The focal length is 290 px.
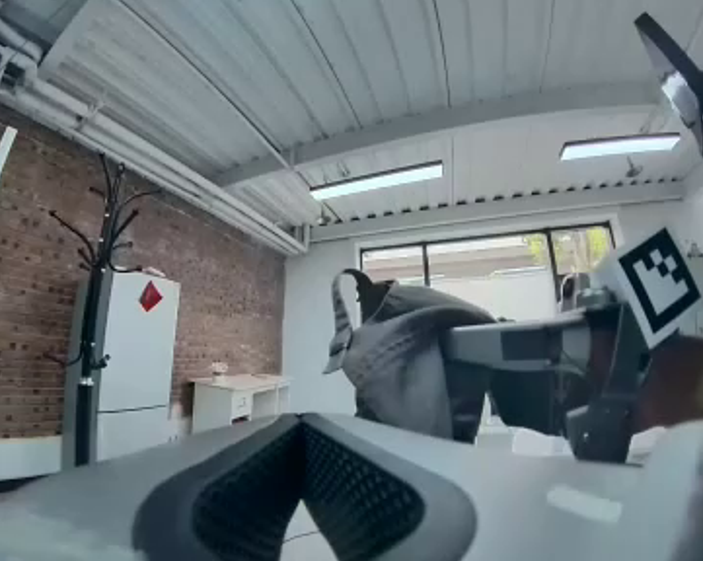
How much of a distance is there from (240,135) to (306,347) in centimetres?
300.9

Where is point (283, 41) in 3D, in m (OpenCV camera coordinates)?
(-0.312, -1.453, 1.450)

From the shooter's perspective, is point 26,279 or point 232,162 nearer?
point 26,279

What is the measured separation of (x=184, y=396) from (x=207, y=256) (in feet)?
4.800

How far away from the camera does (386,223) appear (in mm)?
4079

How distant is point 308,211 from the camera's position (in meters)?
3.888

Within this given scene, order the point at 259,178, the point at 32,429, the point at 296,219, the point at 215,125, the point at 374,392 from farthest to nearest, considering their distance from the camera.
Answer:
the point at 296,219, the point at 259,178, the point at 215,125, the point at 32,429, the point at 374,392

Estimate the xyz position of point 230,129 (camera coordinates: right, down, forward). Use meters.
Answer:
(-0.958, -1.303, 2.160)

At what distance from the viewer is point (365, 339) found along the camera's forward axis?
0.244 m

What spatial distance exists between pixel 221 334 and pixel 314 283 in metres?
1.740

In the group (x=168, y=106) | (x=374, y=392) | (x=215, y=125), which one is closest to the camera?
(x=374, y=392)

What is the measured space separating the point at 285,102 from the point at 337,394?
3.587 metres

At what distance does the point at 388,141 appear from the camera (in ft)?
7.474

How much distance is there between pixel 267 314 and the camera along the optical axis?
390.1cm

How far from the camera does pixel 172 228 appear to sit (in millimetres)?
2354

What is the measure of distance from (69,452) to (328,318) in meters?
3.429

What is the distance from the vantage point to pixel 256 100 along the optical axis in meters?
1.888

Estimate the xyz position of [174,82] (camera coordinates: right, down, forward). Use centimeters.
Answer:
(-115.2, -142.6, 154.4)

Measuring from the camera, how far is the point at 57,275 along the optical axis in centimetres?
130.5

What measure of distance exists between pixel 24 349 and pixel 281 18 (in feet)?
8.518

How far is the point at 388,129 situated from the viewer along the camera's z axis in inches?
90.02

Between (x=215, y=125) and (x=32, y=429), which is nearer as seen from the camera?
(x=32, y=429)

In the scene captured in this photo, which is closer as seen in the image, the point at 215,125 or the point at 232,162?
the point at 215,125
